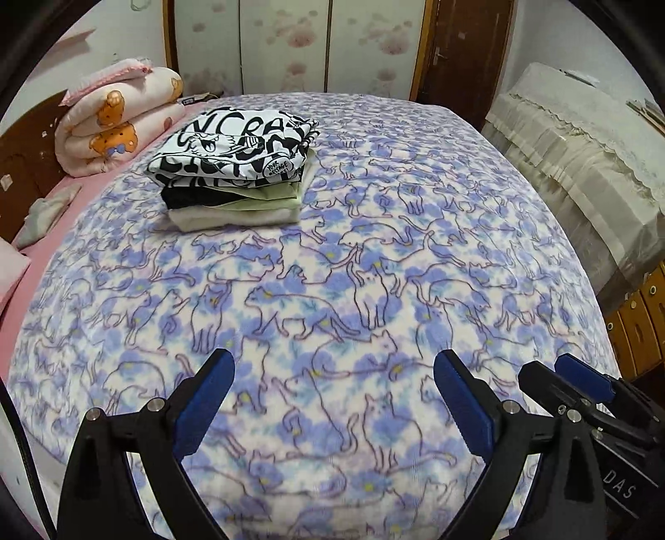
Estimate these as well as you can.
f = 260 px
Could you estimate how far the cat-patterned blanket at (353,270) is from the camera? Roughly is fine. Around 41 centimetres.
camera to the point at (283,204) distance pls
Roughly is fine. Around 43 centimetres.
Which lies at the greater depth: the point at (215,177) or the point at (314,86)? The point at (314,86).
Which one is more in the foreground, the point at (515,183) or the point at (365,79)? The point at (515,183).
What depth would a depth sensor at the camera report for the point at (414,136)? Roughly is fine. Around 78 centimetres.
